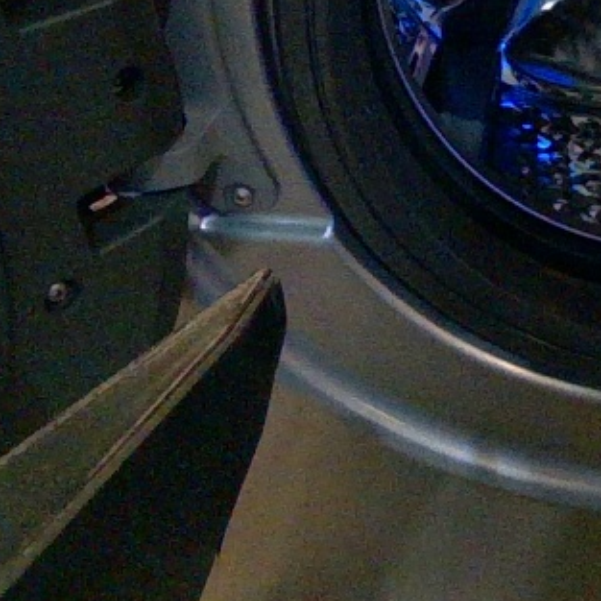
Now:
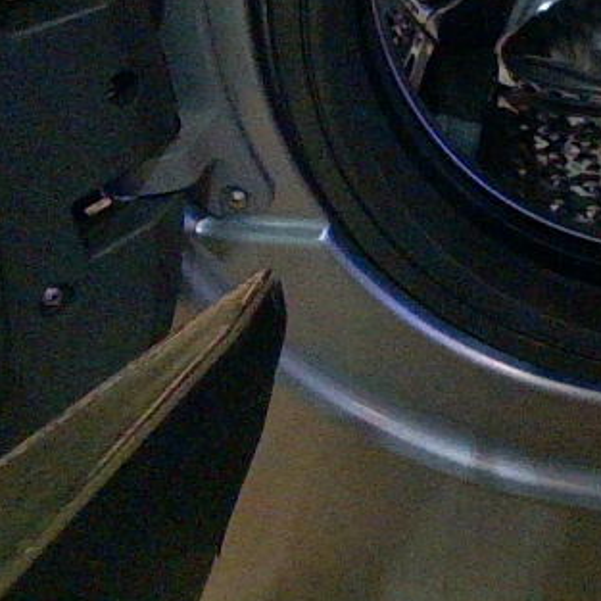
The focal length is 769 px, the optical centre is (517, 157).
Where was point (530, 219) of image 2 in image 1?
[534, 218]
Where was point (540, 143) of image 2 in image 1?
[543, 142]
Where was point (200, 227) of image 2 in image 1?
[205, 224]
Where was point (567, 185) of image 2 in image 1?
[570, 184]
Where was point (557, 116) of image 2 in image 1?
[561, 115]
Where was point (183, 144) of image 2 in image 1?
[188, 141]
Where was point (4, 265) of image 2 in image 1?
[9, 262]
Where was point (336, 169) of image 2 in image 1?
[341, 167]
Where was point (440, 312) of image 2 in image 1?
[444, 310]
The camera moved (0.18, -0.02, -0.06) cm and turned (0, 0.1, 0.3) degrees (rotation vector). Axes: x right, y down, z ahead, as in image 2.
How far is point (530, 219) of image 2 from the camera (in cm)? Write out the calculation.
In image 1: (534, 218)
Lens distortion: small
With the camera's turn undone = (534, 218) rotated by (0, -0.1, -0.3) degrees = (533, 218)
Disparity in x = 533 - 530 = 3 px, too small to triangulate
Depth by eye: about 39.5 cm
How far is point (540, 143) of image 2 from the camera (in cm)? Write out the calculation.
In image 1: (543, 142)
Lens distortion: small
With the camera's turn undone = (543, 142) rotated by (0, -0.1, -0.3) degrees = (542, 142)
Disparity in x = 542 - 540 = 2 px, too small to triangulate
Depth by eye: about 68.9 cm
